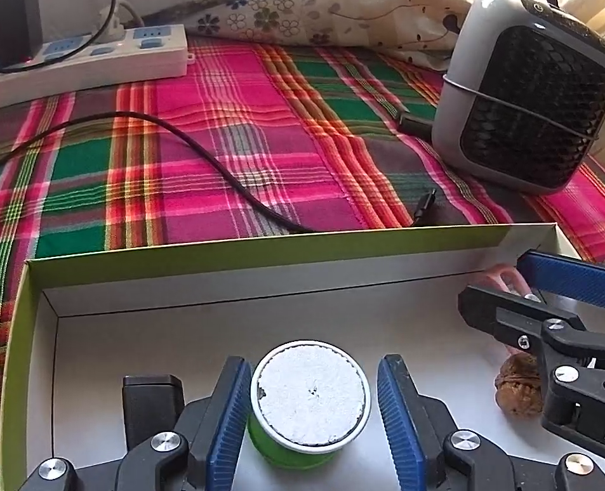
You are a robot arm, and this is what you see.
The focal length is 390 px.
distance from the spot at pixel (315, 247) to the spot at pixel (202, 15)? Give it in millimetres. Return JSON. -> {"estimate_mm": 327}
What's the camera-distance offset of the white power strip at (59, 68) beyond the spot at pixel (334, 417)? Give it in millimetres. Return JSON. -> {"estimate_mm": 141}
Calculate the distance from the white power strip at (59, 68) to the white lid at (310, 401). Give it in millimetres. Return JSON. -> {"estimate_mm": 299}
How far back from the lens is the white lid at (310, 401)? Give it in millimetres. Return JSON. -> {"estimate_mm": 101}
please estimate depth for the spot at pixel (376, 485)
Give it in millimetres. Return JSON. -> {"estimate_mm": 114}
